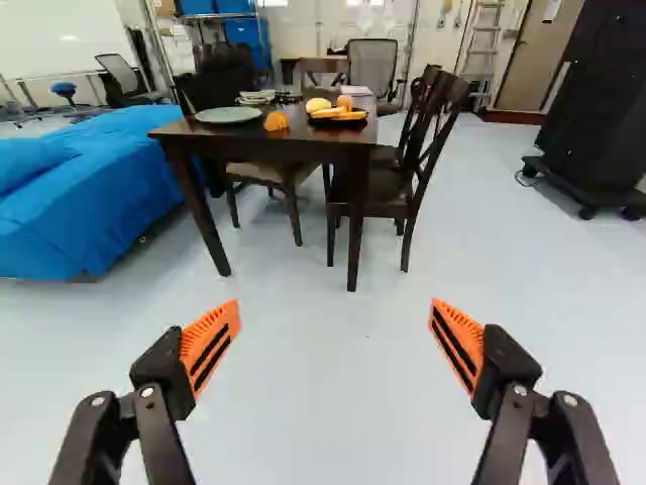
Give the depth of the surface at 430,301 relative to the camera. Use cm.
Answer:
118.6 centimeters
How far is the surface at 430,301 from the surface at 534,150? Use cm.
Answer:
315.4 centimeters
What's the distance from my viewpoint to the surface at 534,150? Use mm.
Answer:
2997 millimeters
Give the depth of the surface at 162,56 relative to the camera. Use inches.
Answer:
135.7 inches
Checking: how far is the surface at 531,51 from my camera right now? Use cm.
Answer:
383.6 centimeters
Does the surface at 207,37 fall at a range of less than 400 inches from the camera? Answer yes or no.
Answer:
Yes
